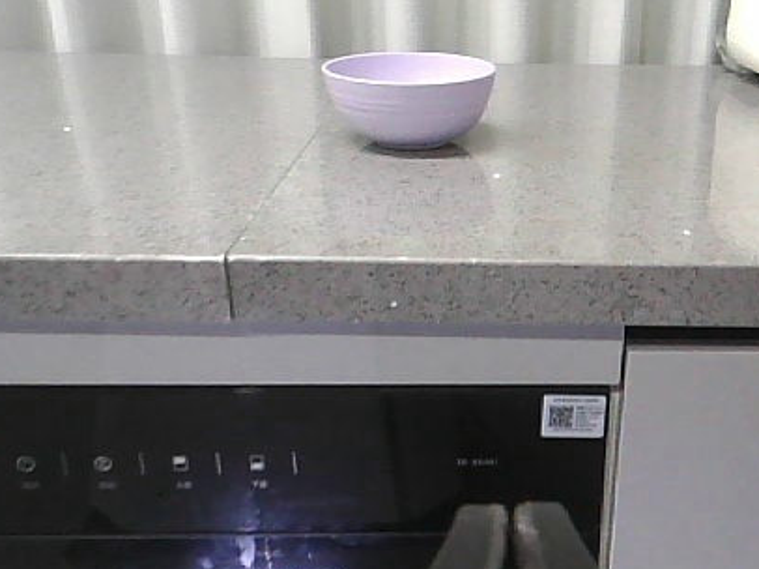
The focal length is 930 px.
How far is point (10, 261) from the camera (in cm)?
50.6
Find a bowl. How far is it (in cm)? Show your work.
Position in the image: (412, 100)
Edge pixels: (333, 101), (486, 101)
Size in pixels = 486 - 333 = 153 px
True size ~ 11.4 cm
Depth = focal length * true size / size in pixels = 930 * 11.4 / 153 = 69.3 cm
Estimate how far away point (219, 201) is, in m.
0.596
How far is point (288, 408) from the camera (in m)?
0.565
